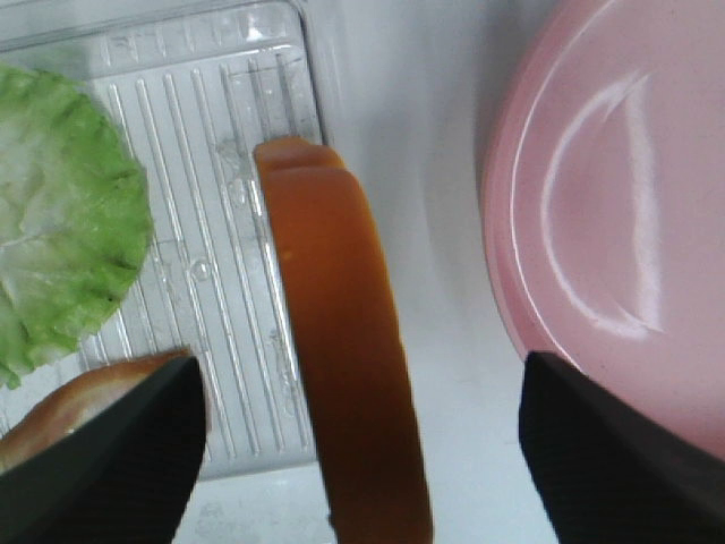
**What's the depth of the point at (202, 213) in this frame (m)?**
0.227 meters

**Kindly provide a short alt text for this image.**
Gripper with orange-brown item near tray and dish

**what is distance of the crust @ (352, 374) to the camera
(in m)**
0.094 meters

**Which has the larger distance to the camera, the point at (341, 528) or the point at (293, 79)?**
the point at (293, 79)

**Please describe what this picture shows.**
A long orange-brown object is positioned between two dark gripper fingers above a pale surface, with a ridged, clear or whitish tray holding a green lettuce-like item and a brown item on the left, and a pink dish on the right.

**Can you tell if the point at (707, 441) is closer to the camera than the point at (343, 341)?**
no

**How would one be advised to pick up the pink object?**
Grasp it gently by its rim.

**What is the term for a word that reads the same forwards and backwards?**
A palindrome

